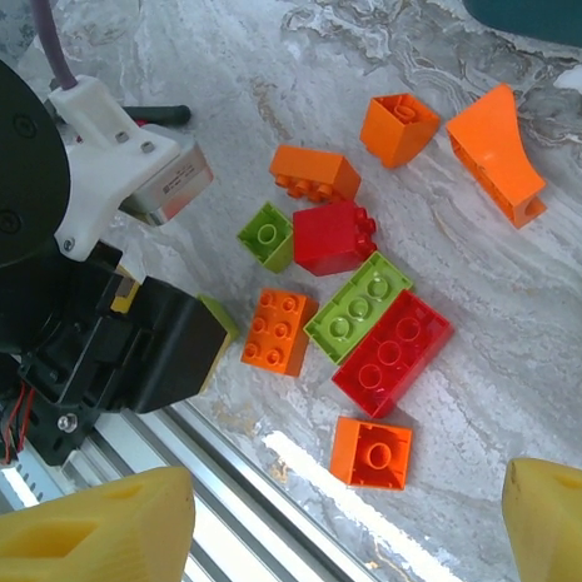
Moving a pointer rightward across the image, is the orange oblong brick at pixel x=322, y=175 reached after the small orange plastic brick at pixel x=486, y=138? No
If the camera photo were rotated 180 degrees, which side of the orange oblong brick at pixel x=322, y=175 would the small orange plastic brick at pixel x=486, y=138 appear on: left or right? Left
